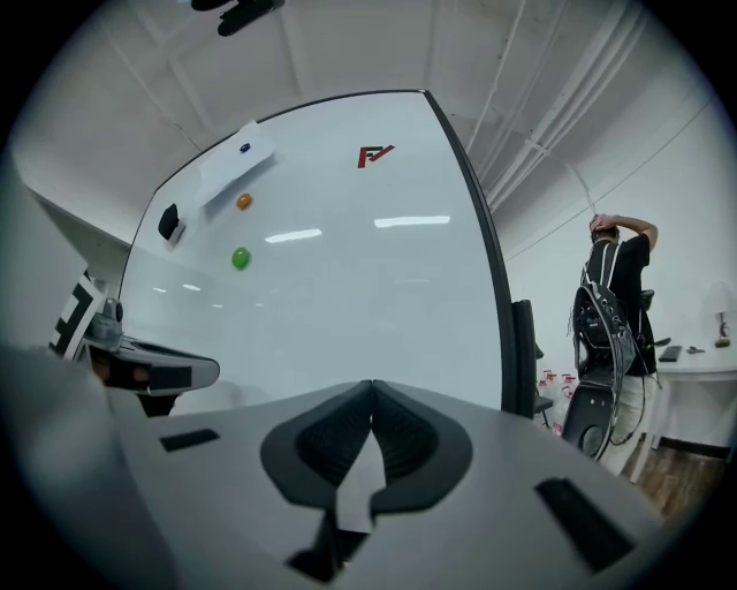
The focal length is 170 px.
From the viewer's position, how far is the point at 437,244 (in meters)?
0.20

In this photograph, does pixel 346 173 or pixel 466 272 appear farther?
pixel 346 173

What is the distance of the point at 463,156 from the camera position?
0.737 ft

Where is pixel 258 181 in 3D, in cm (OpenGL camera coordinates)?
(-21.3, 21.3, -26.0)

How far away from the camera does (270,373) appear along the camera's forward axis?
0.18 meters

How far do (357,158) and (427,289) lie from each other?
241mm

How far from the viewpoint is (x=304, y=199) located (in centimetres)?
23.3

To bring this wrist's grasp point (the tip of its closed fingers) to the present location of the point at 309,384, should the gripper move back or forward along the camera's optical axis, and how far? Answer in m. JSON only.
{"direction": "forward", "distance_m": 0.069}

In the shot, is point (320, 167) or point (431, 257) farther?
point (320, 167)

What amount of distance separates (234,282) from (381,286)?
0.698ft

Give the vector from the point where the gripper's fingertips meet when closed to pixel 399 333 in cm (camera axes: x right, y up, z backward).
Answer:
(3.6, 1.2, -7.1)

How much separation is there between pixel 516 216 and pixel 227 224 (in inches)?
129.21

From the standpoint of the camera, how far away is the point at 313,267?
20.5 cm

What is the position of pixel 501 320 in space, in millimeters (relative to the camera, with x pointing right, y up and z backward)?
(146, -30, -167)

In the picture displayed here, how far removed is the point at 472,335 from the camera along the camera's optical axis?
0.17 metres

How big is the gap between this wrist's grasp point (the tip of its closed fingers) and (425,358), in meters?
0.09

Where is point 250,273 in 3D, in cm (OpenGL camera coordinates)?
(-17.0, 2.9, -21.4)

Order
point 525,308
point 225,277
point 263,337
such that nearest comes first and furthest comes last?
point 525,308
point 263,337
point 225,277

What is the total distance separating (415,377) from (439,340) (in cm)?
4.6

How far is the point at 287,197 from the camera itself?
0.24 m

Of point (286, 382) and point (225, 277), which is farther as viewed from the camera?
point (225, 277)

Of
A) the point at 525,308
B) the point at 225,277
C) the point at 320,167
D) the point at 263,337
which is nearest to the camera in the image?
the point at 525,308

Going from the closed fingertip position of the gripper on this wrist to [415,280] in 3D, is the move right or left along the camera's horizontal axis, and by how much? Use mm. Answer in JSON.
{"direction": "right", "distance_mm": 55}

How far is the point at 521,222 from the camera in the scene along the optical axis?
2015mm

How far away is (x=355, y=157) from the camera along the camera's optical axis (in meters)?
0.24

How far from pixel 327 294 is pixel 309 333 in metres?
0.05

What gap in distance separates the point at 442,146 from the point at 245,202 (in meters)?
0.35
